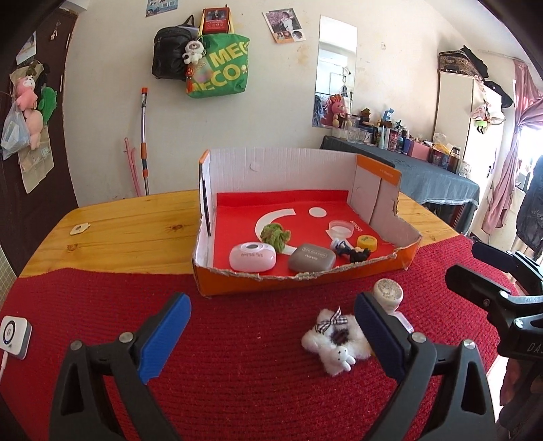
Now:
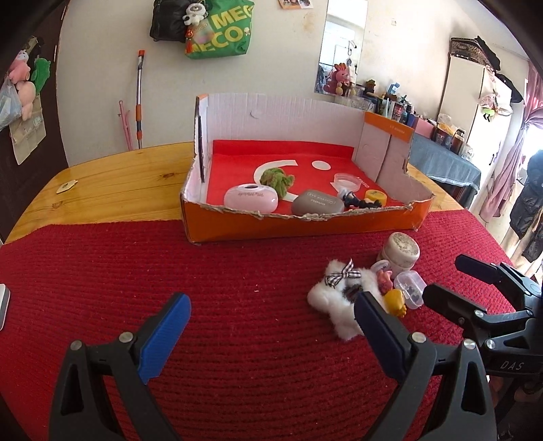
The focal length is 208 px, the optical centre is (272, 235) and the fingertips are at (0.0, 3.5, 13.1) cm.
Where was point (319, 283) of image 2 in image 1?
[311, 330]
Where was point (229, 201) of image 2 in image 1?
[234, 261]
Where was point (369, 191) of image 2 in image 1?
[360, 237]
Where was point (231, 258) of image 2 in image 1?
[237, 310]
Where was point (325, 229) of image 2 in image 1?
[318, 281]
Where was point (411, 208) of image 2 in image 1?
[395, 256]
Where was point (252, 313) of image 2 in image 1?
[256, 355]
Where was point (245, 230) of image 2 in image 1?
[248, 288]
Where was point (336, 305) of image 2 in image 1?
[324, 348]
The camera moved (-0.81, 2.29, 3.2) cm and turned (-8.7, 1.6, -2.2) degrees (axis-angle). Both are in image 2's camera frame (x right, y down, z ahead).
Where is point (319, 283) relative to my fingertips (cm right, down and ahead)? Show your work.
Match in image 1: (311, 330)
Lens distortion: small
Corrected for the turn = (311, 330) rotated by (8.7, -1.6, 2.2) degrees = (300, 295)
Shift in x = 300 - 319 = -19 px
Pixels from centre = 300 - 272 = 28 px
Depth = (focal length × move right - pixels from centre × move ahead) / shift = (208 × (-0.81) - 28 × 3.2) / (-19) = (-168.48 - 89.6) / (-19) = -258.08 / (-19) = 13.6 cm
Right of the camera ≈ 3.2 cm
Down from the camera ≈ 3.3 cm
Offset = (right, down, depth) - fingertips = (3.2, 3.3, 13.6) - (0.0, 3.5, 13.1) = (3.2, -0.2, 0.5) cm
Between the fingers? maybe
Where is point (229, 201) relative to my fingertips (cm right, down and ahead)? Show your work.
Match in image 1: (234, 261)
Lens distortion: small
Corrected for the turn = (234, 261) rotated by (8.7, -1.6, 2.2) degrees = (228, 228)
Shift in y = 228 - 201 = 27 px
Pixels from centre = 228 - 235 = -7 px
Depth = (focal length × move down - pixels from centre × move ahead) / shift = (208 × 2.29 - (-7) × 3.2) / 27 = (476.32 - (-22.4)) / 27 = 498.72 / 27 = 18.5 cm
Right of the camera = (x - centre x) × depth / focal length = (229 - 272) × 18.5 / 208 = -3.8 cm
Down from the camera = (y - centre y) × depth / focal length = (201 - 235) × 18.5 / 208 = -3.0 cm
Offset = (right, down, depth) - fingertips = (-3.8, -3.0, 18.5) - (0.0, 3.5, 13.1) = (-3.8, -6.5, 5.4) cm
Between the fingers? no
